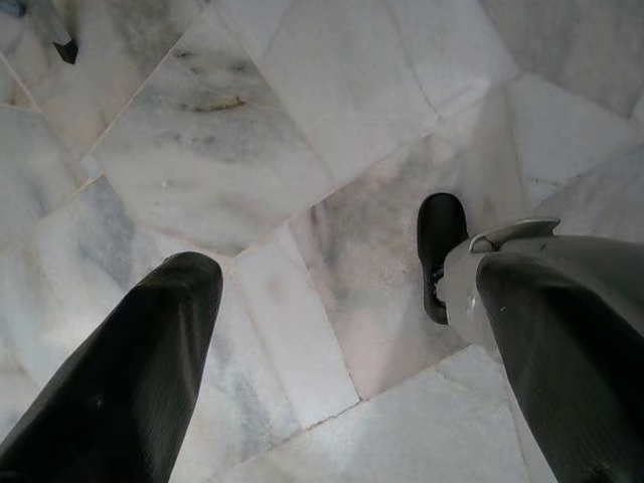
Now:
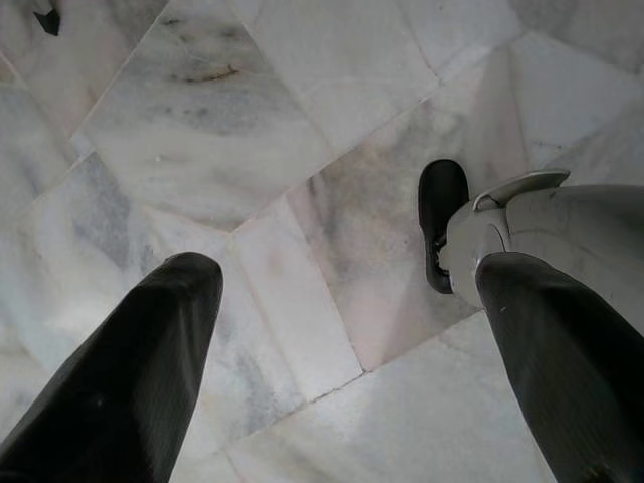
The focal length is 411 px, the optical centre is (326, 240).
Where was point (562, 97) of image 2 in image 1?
[558, 136]
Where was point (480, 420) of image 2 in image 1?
[476, 452]
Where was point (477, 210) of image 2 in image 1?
[473, 251]
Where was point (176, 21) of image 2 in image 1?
[188, 54]
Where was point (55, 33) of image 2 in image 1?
[72, 62]
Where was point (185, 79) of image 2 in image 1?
[194, 109]
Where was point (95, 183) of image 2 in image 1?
[101, 205]
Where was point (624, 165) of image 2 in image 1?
[617, 203]
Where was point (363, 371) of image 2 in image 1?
[360, 399]
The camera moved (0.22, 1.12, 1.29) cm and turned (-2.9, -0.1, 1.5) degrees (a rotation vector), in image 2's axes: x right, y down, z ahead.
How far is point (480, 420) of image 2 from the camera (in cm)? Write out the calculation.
In image 1: (476, 452)
Lens distortion: small
Corrected for the turn = (476, 452) rotated by (2.9, 0.1, -1.5) degrees = (478, 423)
Disparity in y = 423 − 420 = 3 px, too small to triangulate
Estimated depth ≈ 65.3 cm
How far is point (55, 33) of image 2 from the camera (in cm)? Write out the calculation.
In image 1: (72, 62)
Lens distortion: small
Corrected for the turn = (72, 62) rotated by (2.9, 0.1, -1.5) degrees = (62, 44)
Disparity in y = 44 − 33 = 11 px
Pixels from centre = 44 − 240 = -196 px
Depth = (focal length × move down − pixels from centre × move ahead) / disparity = (411 × 1.12 − (-196) × 1.29) / 11 = (460.32 − (-252.84)) / 11 = 713.16 / 11 = 64.8 cm
